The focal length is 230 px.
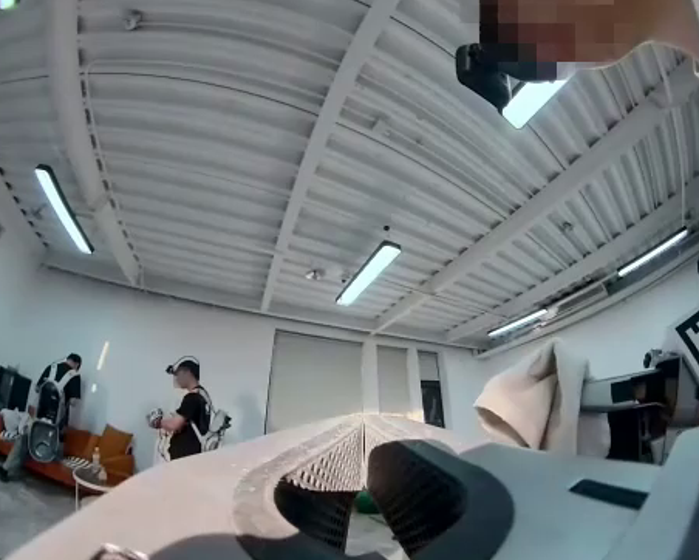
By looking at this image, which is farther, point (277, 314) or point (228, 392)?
point (277, 314)

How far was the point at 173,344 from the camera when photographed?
2.875 metres

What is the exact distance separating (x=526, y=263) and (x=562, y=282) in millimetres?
948

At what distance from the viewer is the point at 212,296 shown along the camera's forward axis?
10.708 ft

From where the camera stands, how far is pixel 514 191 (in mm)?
1882

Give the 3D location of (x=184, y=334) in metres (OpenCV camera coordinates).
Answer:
(-2.441, 0.763, 3.006)

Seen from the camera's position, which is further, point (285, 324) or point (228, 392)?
point (285, 324)

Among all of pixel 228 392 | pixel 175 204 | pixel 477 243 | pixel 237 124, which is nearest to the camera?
pixel 237 124

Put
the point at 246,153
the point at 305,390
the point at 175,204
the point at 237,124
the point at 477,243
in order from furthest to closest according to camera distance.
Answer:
the point at 305,390 → the point at 477,243 → the point at 175,204 → the point at 246,153 → the point at 237,124

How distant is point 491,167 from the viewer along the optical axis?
171.9 centimetres

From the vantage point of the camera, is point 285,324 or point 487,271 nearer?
point 487,271

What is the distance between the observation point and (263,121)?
1.484 meters

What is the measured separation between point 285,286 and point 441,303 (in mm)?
2583

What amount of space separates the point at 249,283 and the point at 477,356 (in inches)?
205.58

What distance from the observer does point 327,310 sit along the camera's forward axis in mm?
3972

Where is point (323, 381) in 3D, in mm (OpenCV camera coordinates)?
(-444, 1699, 3684)

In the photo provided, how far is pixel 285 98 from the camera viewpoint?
135.2 centimetres

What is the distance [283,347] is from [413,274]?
7.741 feet

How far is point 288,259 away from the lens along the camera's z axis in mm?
2807

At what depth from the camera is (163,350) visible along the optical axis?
2.768 m

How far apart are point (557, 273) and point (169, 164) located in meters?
5.129

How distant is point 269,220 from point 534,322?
17.786ft

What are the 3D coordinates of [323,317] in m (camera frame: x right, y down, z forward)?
(-0.439, 0.643, 3.922)
